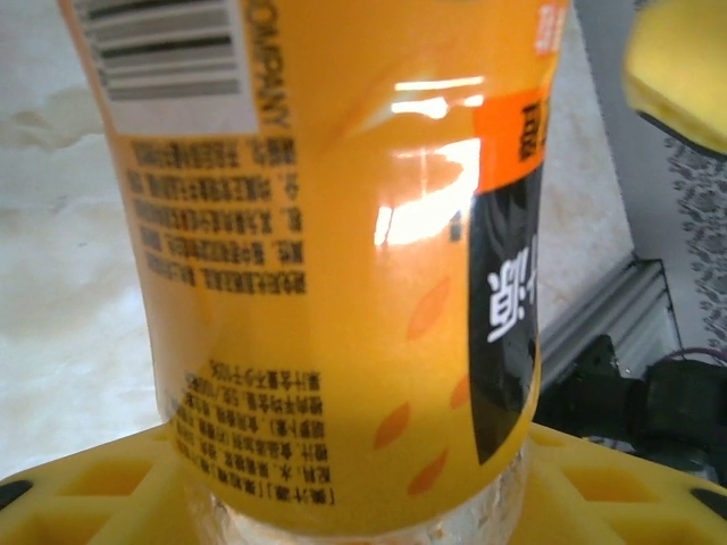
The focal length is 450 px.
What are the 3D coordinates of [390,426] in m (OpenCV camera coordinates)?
(0.004, 0.019, 0.056)

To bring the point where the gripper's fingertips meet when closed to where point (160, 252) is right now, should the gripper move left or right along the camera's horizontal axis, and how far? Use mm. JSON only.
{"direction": "left", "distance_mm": 26}

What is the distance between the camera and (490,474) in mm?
62

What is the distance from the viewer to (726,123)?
126 mm

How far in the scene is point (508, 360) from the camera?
0.06m

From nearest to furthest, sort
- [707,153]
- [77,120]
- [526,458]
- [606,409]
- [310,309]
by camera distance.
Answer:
[310,309] < [526,458] < [707,153] < [77,120] < [606,409]

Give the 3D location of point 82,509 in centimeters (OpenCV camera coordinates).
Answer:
(-3.6, 3.0, 5.7)

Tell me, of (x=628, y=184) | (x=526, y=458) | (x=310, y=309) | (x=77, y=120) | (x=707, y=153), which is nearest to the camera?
(x=310, y=309)

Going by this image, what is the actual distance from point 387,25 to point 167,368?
0.05 metres

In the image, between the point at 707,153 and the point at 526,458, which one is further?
the point at 707,153

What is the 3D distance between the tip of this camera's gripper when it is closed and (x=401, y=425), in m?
0.04

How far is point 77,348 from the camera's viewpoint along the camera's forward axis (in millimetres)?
216

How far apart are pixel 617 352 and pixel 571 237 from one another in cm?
16.6

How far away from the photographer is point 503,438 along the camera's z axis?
6.4 cm

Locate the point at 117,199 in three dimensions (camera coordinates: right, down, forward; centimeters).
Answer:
(-12.4, -4.0, 23.1)

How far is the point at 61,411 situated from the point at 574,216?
50.8 cm

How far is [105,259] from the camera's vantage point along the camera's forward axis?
226 mm

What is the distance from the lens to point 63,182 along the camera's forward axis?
0.711ft

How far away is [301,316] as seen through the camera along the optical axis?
5.2cm

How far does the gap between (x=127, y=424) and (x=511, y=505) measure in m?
0.22

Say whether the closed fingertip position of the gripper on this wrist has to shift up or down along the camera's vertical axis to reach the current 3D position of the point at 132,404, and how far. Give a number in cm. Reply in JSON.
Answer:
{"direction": "down", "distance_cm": 3.2}

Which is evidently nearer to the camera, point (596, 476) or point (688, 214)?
point (596, 476)

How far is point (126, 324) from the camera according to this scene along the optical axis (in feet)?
0.75

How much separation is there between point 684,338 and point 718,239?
0.533ft

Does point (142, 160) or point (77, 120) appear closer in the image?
point (142, 160)

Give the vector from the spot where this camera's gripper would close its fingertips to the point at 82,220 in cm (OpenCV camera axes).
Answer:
(-13.7, -6.2, 12.7)

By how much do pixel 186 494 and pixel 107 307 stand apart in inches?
7.33
